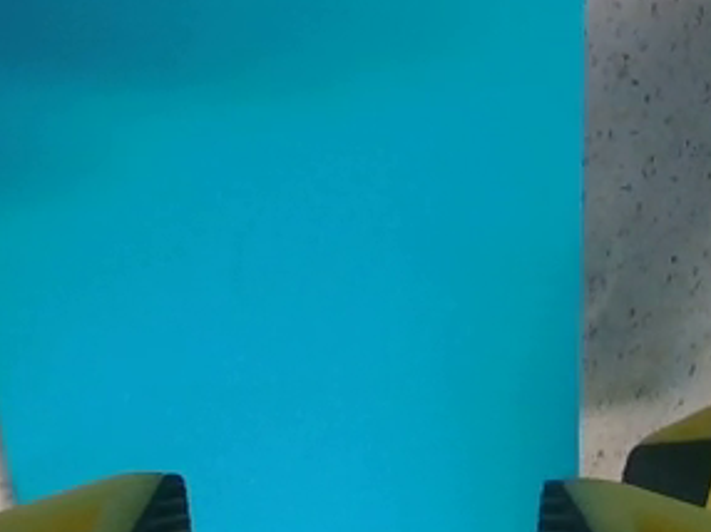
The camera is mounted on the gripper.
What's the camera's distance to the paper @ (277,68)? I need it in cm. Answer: About 15.6 centimetres
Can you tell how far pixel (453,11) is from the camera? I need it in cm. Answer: About 17.9 centimetres
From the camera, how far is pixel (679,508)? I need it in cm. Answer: About 8.4 centimetres
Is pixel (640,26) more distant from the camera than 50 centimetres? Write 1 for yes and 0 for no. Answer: 0
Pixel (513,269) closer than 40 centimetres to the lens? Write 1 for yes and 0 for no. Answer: 1
